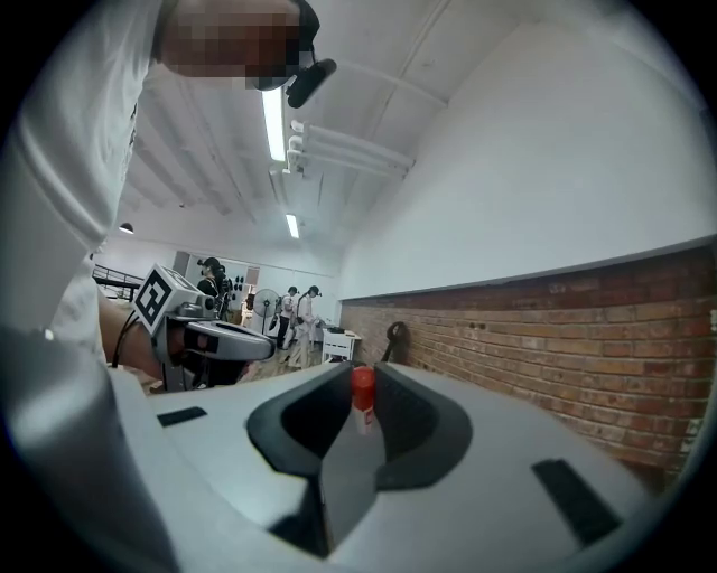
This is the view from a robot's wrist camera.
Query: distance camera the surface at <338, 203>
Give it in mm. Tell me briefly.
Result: The surface at <338, 203> is at a depth of 3174 mm.
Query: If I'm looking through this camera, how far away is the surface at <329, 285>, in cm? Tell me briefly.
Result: The estimated depth of the surface at <329, 285> from the camera is 495.9 cm.
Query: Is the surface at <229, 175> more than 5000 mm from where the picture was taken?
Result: No.
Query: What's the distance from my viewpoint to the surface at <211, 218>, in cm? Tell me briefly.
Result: The surface at <211, 218> is at a depth of 416.5 cm.
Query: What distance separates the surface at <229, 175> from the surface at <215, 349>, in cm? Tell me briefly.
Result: The distance from the surface at <229, 175> to the surface at <215, 349> is 404.1 cm.
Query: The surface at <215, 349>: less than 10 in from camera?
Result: Yes.
